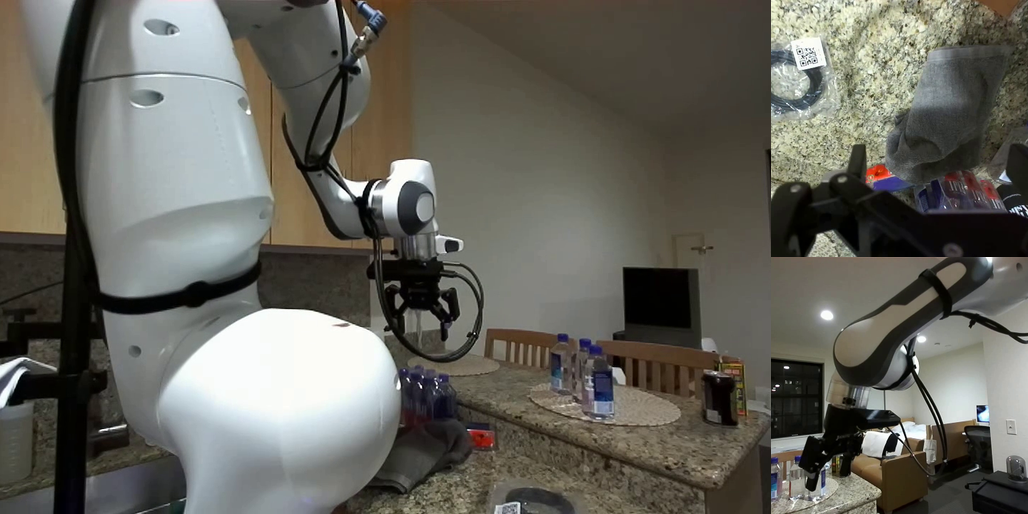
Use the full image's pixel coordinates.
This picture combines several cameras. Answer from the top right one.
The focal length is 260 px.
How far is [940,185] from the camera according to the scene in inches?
23.29

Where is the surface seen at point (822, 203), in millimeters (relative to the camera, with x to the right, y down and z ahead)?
(-32, 31, 108)

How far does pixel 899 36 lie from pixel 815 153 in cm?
33.3

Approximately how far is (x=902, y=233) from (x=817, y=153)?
1.870ft

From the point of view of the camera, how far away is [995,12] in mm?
467

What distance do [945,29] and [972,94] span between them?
130 mm

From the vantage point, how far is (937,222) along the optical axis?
0.085 meters

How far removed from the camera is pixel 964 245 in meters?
0.071

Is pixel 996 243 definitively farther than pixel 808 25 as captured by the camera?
No

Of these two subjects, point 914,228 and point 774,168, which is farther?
point 774,168

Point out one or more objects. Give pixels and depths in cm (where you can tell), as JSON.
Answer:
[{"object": "bagged cable coil", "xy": [784, 103]}, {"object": "grey towel", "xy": [948, 110], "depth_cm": 49.9}]

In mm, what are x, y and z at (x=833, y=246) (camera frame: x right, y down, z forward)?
(-161, 286, 631)

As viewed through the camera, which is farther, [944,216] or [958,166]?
[958,166]

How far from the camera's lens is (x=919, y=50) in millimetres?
491

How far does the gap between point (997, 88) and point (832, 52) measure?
1.092 feet

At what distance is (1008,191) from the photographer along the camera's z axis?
0.699 metres

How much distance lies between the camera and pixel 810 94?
495 mm

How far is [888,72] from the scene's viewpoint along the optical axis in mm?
511
